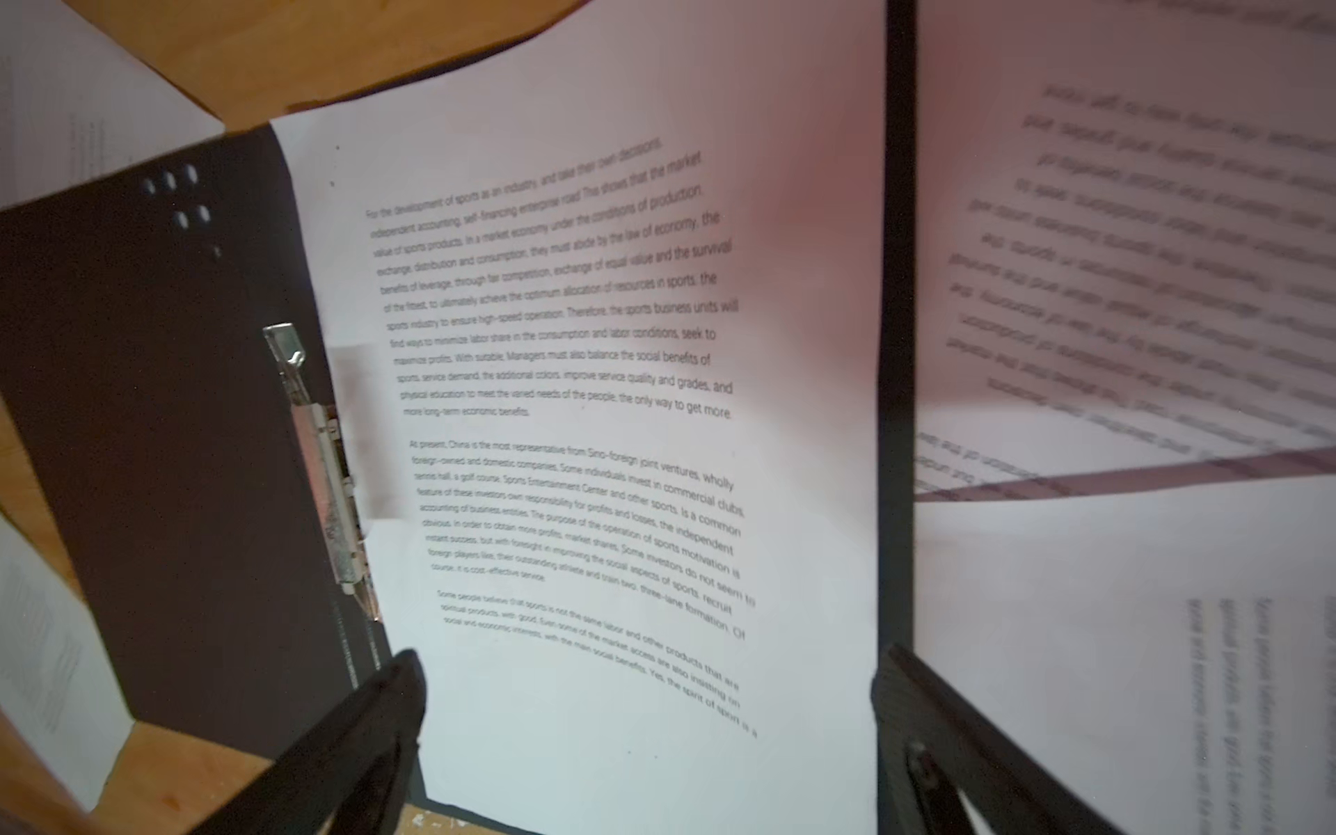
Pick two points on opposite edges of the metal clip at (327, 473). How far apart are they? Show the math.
Real span ~ 13.2 cm
Endpoints: (284, 323), (369, 617)
Span in the image = sqrt((369 - 284)**2 + (617 - 323)**2) = 306 px
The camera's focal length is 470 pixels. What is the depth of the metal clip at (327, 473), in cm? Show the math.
Distance from the camera = focal length * real span / span in the image = 470 * 13.2 / 306 = 20.3 cm
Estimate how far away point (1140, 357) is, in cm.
11.5
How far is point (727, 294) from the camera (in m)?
0.141
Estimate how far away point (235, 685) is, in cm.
27.8
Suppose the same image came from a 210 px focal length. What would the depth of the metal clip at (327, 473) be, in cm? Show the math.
Distance from the camera = focal length * real span / span in the image = 210 * 13.2 / 306 = 9.1 cm
